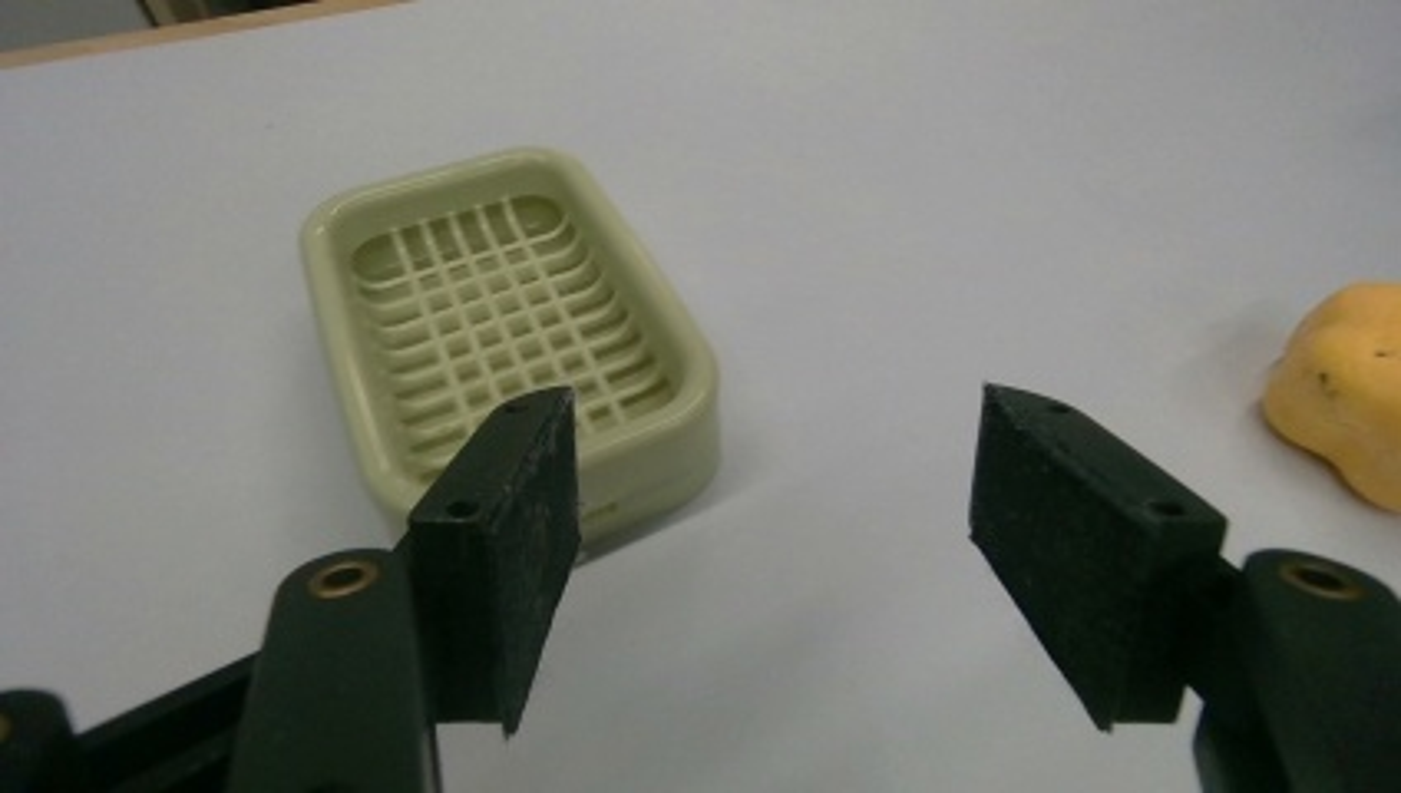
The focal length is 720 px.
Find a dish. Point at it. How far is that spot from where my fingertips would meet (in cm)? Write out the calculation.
Where the fingertips would meet: at (761, 444), depth ~ 11.4 cm
Dish: at (500, 332), depth ~ 19.8 cm
Forward = object depth - fingertip depth = 19.8 - 11.4 = 8.4 cm
Right of the fingertips ~ -6.5 cm
Down from the fingertips ~ -2.5 cm
Total distance = sqrt(forward**2 + right**2 + down**2) = sqrt(8.4**2 + (-6.5)**2 + (-2.5)**2) = 10.9 cm
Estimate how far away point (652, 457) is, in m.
0.164
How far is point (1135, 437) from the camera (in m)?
0.203
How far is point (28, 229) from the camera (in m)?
0.244
